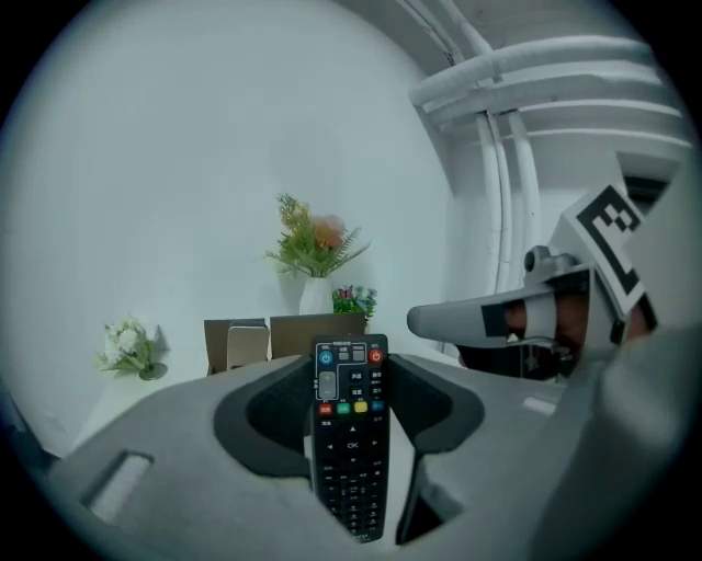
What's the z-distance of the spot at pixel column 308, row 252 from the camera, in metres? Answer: 0.303 metres
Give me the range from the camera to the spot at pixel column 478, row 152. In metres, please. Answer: 0.797 metres
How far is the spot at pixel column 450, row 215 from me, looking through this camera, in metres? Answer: 0.967 metres
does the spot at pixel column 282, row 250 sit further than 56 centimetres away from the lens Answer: no
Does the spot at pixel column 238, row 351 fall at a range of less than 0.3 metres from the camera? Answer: yes
